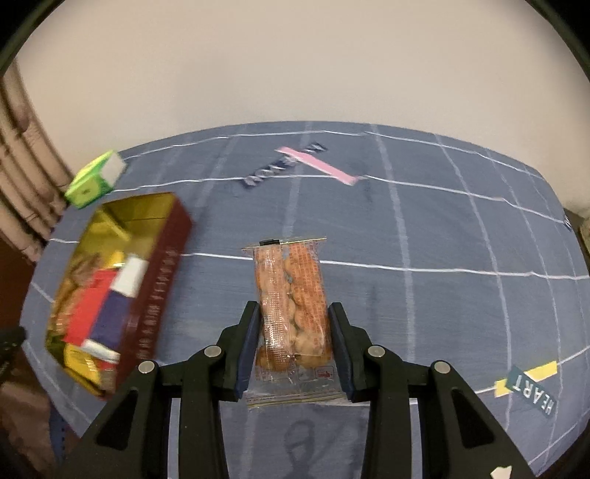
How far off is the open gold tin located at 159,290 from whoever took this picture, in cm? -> 20 cm.
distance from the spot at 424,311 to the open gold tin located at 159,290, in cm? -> 25 cm.
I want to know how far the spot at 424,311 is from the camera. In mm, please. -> 178 mm.
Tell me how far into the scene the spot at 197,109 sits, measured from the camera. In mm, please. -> 375 mm.
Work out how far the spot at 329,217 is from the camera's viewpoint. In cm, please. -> 24 cm.
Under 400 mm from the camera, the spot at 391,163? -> Yes.
